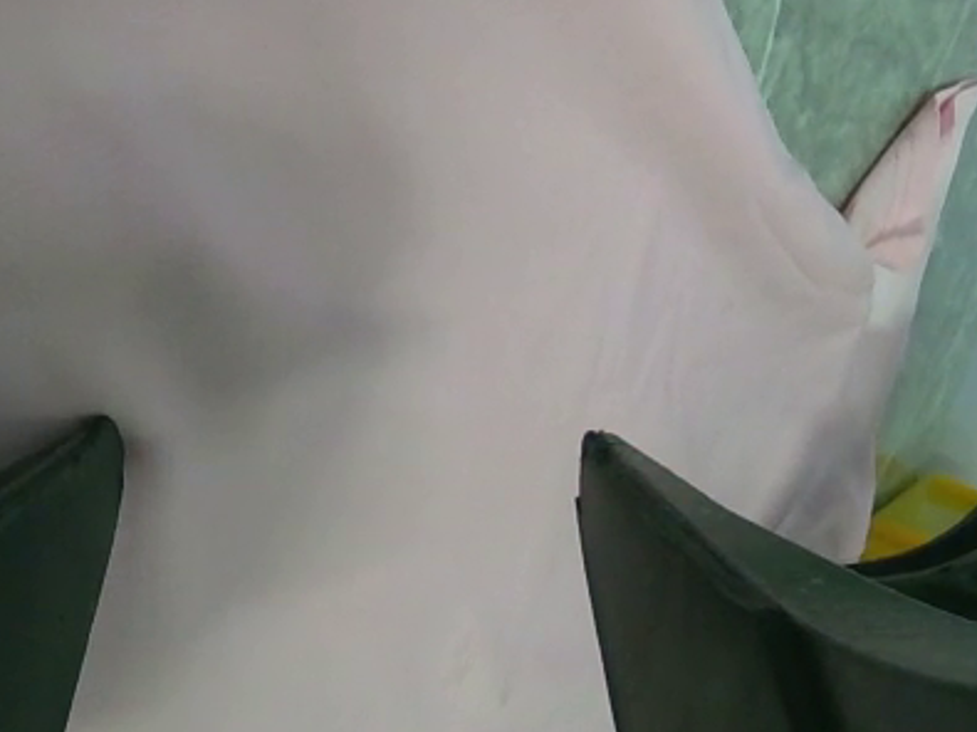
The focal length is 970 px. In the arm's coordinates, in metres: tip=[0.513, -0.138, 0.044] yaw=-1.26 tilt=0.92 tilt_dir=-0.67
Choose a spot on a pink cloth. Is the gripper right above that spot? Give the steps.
Pink cloth: pixel (263, 97)
Going straight down, the gripper lands at: (225, 386)
Offset right in the picture ≈ 0.009 m
Offset up in the picture ≈ 0.048 m
Picture right, in the arm's axes = (cos(yaw), sin(yaw)) = (cos(-1.26), sin(-1.26)) = (0.306, -0.952)
Picture up, in the arm's axes = (-sin(yaw), cos(yaw)) = (0.952, 0.306)
Move = offset right × picture right + offset up × picture up = 0.009 × (0.306, -0.952) + 0.048 × (0.952, 0.306) = (0.048, 0.006) m
New position = tip + move = (0.513, -0.138) + (0.048, 0.006) = (0.561, -0.132) m
Length of the move = √(0.048² + 0.006²) = 0.048 m
Lined up (within 0.02 m)? 0.048 ≥ 0.02, so no
